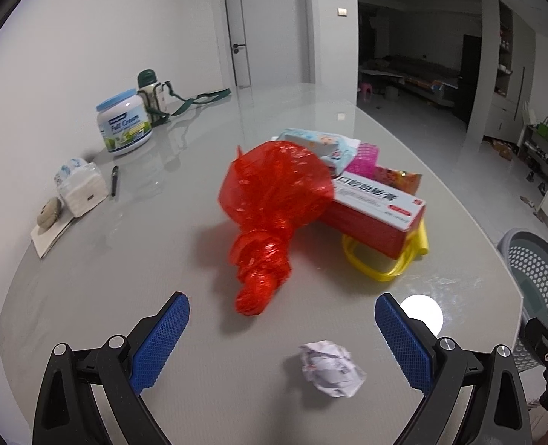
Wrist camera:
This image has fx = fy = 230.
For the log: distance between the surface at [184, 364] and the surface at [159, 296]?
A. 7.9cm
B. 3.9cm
A

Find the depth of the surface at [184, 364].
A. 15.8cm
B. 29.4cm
A

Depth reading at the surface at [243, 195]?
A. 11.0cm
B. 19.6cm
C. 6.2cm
B

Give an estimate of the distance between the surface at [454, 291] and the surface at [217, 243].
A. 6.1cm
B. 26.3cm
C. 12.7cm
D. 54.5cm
B

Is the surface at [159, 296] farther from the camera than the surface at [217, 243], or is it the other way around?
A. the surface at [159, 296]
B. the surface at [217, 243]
B

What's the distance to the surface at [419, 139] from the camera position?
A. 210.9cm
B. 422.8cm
A

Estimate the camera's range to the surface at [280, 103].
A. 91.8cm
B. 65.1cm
B

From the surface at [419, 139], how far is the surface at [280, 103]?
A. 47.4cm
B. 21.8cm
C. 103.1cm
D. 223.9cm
D

